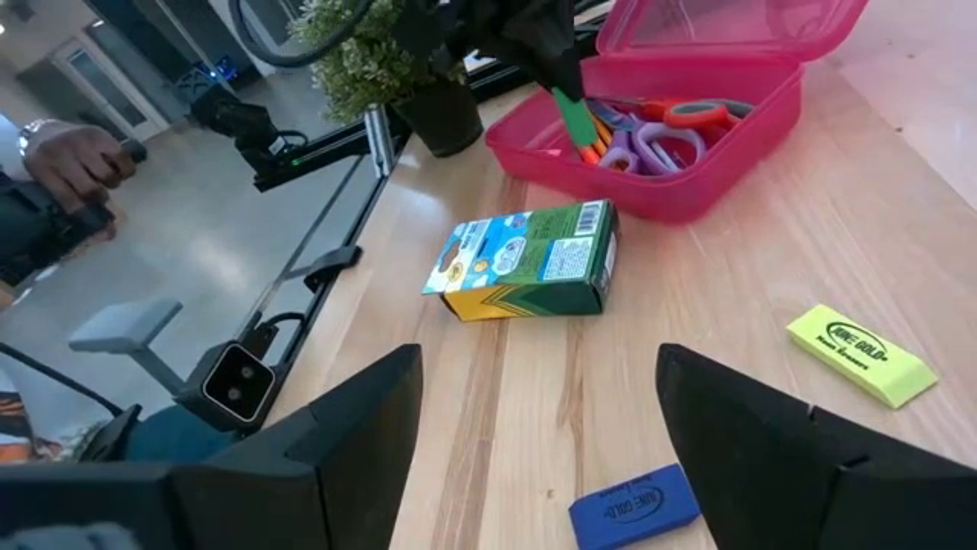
[request] Seen from the wrist camera, is moving the small blue eraser at [646, 506] toward the yellow eraser at [890, 373] a move to the right or to the left?
A: right
B: left
[reply] A
[request] The yellow eraser at [890, 373] remains still. In the picture, must the small blue eraser at [646, 506] travel down or up to get to it?
A: up
B: down
[reply] A
